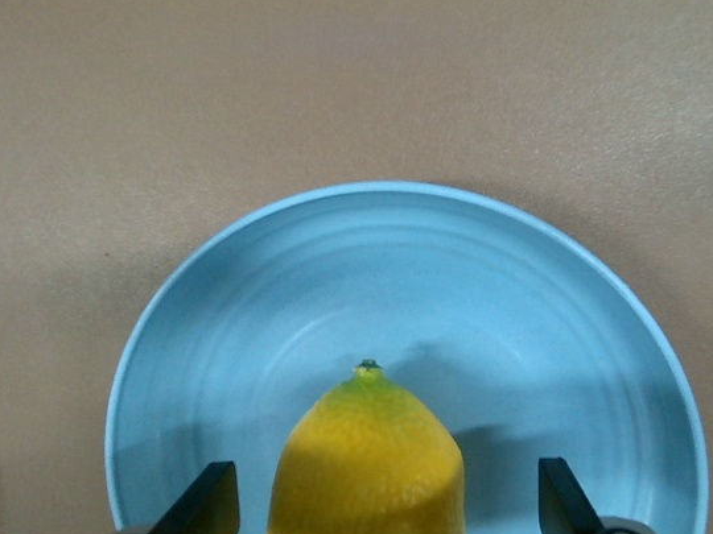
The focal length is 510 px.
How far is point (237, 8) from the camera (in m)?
0.179
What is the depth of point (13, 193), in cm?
19.9
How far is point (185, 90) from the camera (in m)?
0.185
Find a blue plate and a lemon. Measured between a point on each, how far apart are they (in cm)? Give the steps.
Blue plate: pixel (237, 318), depth ≈ 18.3 cm
Lemon: pixel (367, 489), depth ≈ 13.2 cm
Offset across the image ≈ 6.6 cm
Depth offset = 18.3 - 13.2 = 5.1 cm
Straight-line distance = √(offset across the image² + depth offset²) = √(6.6² + 5.1²) = 8.3 cm
